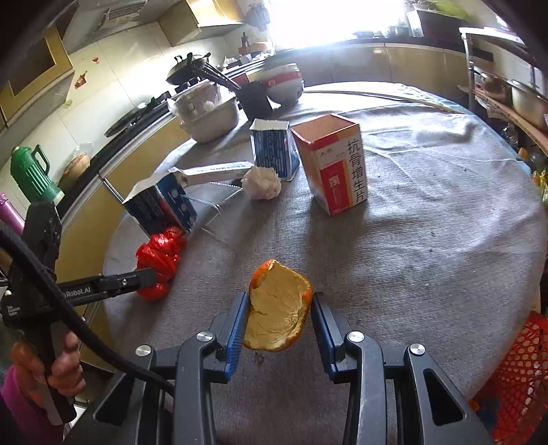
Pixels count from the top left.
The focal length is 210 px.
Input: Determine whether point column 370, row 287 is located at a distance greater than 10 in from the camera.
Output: No
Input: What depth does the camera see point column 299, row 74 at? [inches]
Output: Its depth is about 16.8 in.
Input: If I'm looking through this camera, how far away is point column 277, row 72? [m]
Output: 0.409 m from the camera.
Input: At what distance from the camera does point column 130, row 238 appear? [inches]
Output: Roughly 13.1 in.
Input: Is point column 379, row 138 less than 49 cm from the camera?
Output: Yes
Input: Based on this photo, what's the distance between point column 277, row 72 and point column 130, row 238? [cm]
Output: ~51.7 cm
